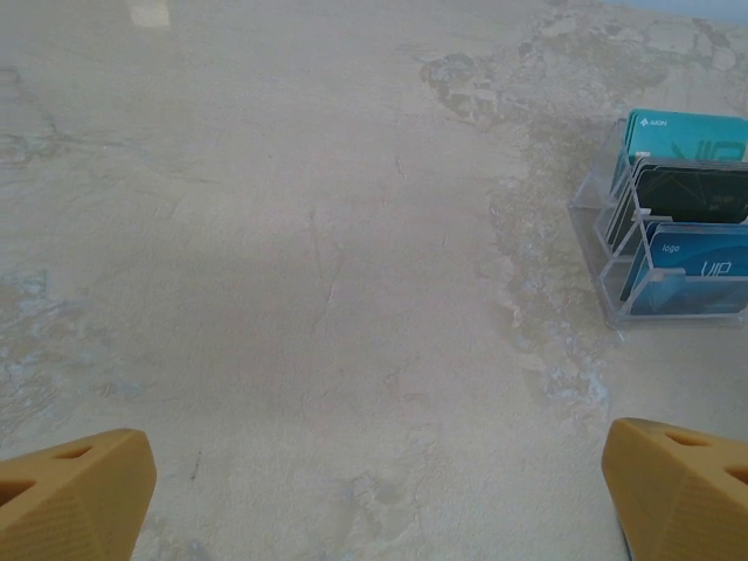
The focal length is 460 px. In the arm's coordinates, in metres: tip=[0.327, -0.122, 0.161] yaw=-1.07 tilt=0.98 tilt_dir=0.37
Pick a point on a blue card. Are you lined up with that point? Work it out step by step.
Blue card: pixel (701, 263)
Going straight down, the gripper lands at: (313, 492)
Gap right in the image ≈ 0.226 m
Gap up in the image ≈ 0.130 m
Image right, in the arm's axes = (cos(yaw), sin(yaw)) = (cos(-1.07), sin(-1.07)) = (0.480, -0.877)
Image up, in the arm's axes = (-sin(yaw), cos(yaw)) = (0.877, 0.480)
Move = gap right × image right + gap up × image up = 0.226 × (0.480, -0.877) + 0.130 × (0.877, 0.480) = (0.222, -0.136) m
Target = tip + move = (0.327, -0.122) + (0.222, -0.136) = (0.549, -0.258) m
Distance to move = √(0.222² + (-0.136)²) = 0.260 m
Lined up (within 0.02 m)? 0.260 ≥ 0.02, so no
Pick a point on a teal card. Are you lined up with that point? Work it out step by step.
Teal card: pixel (690, 131)
Going straight down, the gripper lands at: (313, 492)
Gap right in the image ≈ 0.219 m
Gap up in the image ≈ 0.209 m
Image right, in the arm's axes = (cos(yaw), sin(yaw)) = (cos(-1.07), sin(-1.07)) = (0.480, -0.877)
Image up, in the arm's axes = (-sin(yaw), cos(yaw)) = (0.877, 0.480)
Move = gap right × image right + gap up × image up = 0.219 × (0.480, -0.877) + 0.209 × (0.877, 0.480) = (0.288, -0.092) m
Target = tip + move = (0.327, -0.122) + (0.288, -0.092) = (0.615, -0.214) m
Distance to move = √(0.288² + (-0.092)²) = 0.302 m
Lined up (within 0.02 m)? 0.302 ≥ 0.02, so no
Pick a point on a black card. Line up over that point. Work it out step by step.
Black card: pixel (695, 193)
Going straight down, the gripper lands at: (313, 492)
Gap right in the image ≈ 0.218 m
Gap up in the image ≈ 0.168 m
Image right, in the arm's axes = (cos(yaw), sin(yaw)) = (cos(-1.07), sin(-1.07)) = (0.480, -0.877)
Image up, in the arm's axes = (-sin(yaw), cos(yaw)) = (0.877, 0.480)
Move = gap right × image right + gap up × image up = 0.218 × (0.480, -0.877) + 0.168 × (0.877, 0.480) = (0.252, -0.111) m
Target = tip + move = (0.327, -0.122) + (0.252, -0.111) = (0.579, -0.233) m
Distance to move = √(0.252² + (-0.111)²) = 0.275 m
Already lined up (within 0.02 m)? 0.275 ≥ 0.02, so no
